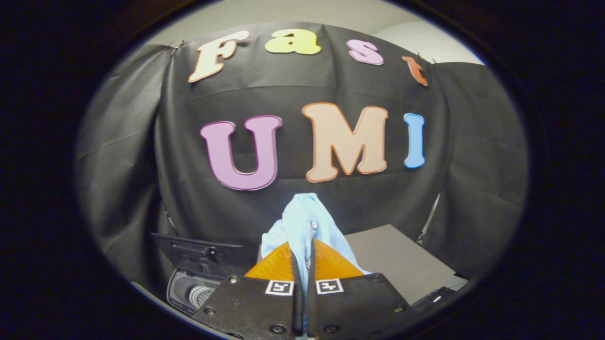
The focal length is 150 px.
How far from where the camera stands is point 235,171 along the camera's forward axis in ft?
1.691

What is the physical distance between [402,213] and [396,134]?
0.449 meters

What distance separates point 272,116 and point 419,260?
59.7cm

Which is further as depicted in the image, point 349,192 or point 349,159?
point 349,192

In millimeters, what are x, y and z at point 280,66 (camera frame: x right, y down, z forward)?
(-94, -446, 406)

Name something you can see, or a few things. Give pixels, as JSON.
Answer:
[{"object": "pale drum", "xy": [200, 295]}, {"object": "light blue garment", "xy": [302, 222]}, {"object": "washing machine", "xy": [182, 293]}]

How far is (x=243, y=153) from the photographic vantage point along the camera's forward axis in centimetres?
49.4

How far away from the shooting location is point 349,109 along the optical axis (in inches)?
18.84

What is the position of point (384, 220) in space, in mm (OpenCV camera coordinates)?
(373, 245, 649)

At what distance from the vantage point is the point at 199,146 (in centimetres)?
47.5

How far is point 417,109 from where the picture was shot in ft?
1.736

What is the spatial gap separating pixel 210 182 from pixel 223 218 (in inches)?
7.24

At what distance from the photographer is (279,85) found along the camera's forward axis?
42.6 centimetres

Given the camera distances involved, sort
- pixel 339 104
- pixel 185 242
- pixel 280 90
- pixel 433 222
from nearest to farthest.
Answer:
1. pixel 185 242
2. pixel 280 90
3. pixel 339 104
4. pixel 433 222

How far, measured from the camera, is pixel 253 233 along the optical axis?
0.600 metres

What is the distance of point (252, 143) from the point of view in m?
0.480

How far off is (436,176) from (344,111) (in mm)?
679

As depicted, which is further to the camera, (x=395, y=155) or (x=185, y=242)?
(x=395, y=155)
